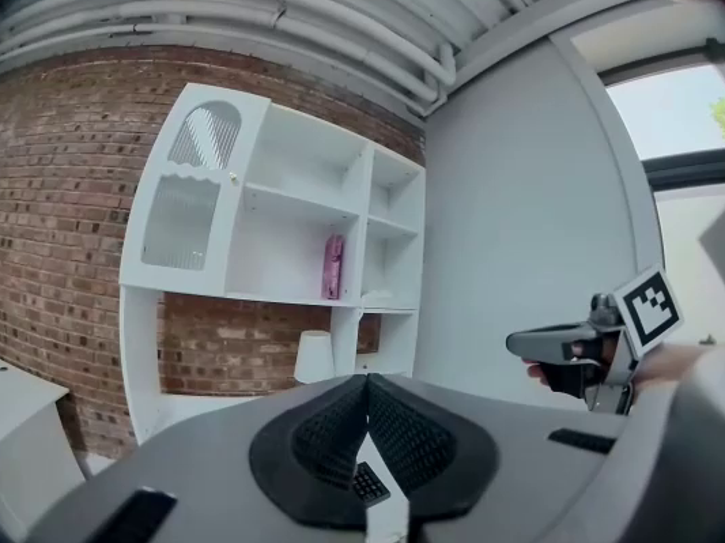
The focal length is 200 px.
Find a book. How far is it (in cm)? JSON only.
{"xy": [335, 268], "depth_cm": 73.8}
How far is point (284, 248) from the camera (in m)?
0.79
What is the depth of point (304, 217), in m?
0.75
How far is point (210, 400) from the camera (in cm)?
63.0
